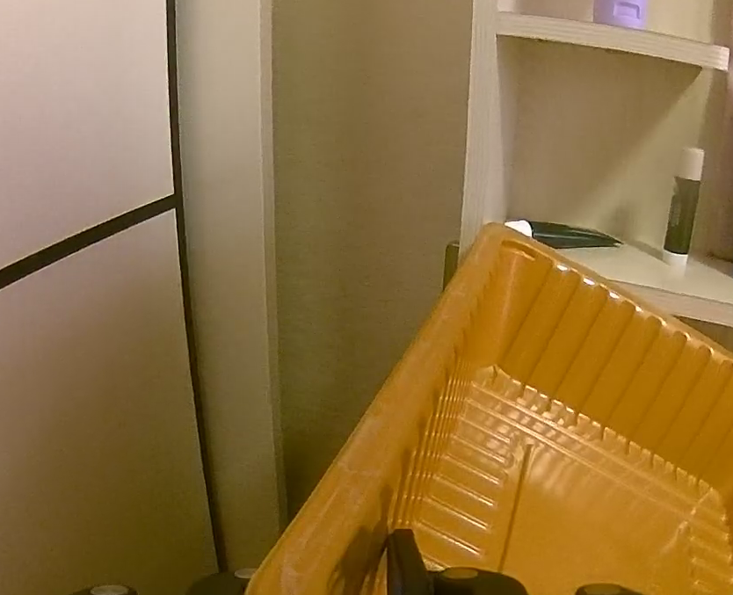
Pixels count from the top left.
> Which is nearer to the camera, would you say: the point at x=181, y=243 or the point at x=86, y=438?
The point at x=86, y=438 is nearer the lens.
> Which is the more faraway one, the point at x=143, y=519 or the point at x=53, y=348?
I think the point at x=143, y=519.
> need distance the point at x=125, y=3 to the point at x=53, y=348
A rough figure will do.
My estimate is 220 mm.
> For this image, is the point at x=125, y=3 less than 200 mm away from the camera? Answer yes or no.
No
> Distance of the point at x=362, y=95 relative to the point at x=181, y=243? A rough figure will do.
Looks like 170 mm.
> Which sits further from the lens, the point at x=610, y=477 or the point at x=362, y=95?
That's the point at x=362, y=95.
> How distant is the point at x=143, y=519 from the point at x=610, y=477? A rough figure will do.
Roughly 350 mm.
